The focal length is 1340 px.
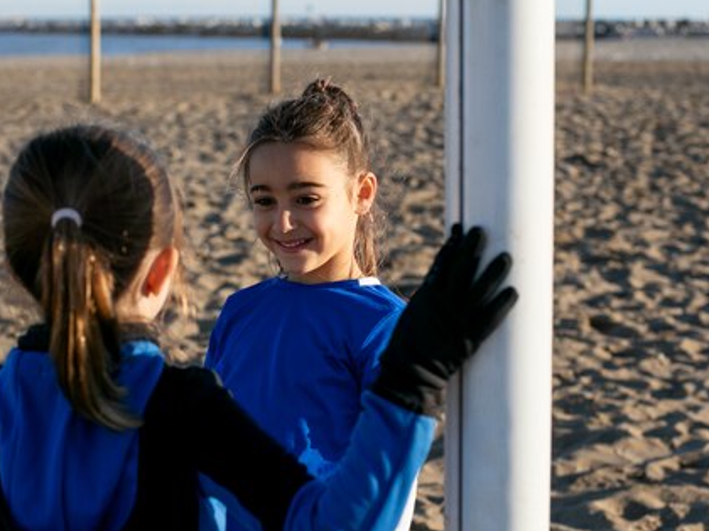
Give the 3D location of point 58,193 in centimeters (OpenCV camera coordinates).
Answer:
(-34, -8, 154)

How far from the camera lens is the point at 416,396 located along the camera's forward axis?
4.91ft

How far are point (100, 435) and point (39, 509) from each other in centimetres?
11

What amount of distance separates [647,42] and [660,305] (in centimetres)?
3796

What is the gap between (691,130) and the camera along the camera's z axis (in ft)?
39.9

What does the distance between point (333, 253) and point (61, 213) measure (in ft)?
2.59

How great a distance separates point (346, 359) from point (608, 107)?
12.5 meters

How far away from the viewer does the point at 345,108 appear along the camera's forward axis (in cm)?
234

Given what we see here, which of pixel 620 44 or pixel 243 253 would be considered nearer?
pixel 243 253

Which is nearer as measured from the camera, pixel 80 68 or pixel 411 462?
pixel 411 462

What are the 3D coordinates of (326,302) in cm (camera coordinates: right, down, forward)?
(-5, 6, 219)

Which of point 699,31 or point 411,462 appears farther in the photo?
point 699,31

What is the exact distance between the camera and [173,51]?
43.5 metres

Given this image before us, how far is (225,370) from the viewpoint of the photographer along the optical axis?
2225 millimetres

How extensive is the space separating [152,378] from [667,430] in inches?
142

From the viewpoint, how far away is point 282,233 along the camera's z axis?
87.5 inches

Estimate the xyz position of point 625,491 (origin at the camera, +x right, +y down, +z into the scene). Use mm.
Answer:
(853, 713, 4235)

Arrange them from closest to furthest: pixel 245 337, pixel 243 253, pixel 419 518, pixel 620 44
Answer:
pixel 245 337
pixel 419 518
pixel 243 253
pixel 620 44

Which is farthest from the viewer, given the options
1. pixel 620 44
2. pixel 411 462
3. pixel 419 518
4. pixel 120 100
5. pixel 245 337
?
pixel 620 44

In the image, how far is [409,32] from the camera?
218ft

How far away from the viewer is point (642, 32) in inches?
2585

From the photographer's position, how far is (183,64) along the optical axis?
30654 millimetres

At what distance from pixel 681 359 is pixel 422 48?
37.1m
